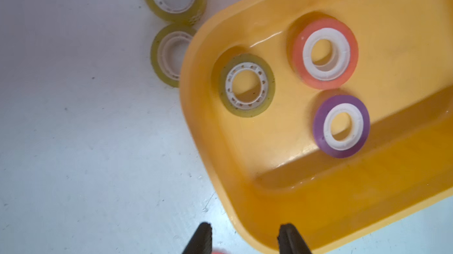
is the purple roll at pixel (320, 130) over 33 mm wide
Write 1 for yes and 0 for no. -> 1
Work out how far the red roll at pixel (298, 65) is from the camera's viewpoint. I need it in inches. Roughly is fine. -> Around 7 in.
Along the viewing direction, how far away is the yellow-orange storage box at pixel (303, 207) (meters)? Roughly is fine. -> The depth is 0.19 m.
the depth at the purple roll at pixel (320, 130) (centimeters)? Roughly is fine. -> Maybe 20 cm.
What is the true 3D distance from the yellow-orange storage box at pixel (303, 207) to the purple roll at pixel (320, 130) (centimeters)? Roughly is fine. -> About 7 cm apart.
